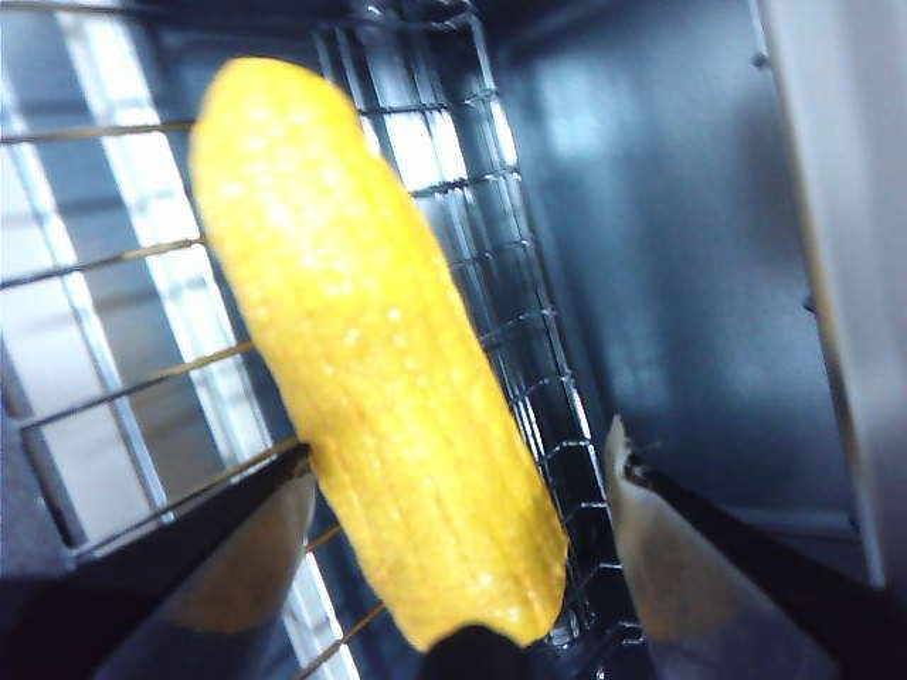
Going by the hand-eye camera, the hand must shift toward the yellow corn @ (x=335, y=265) up.
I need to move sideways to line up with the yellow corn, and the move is 0.9 in left.
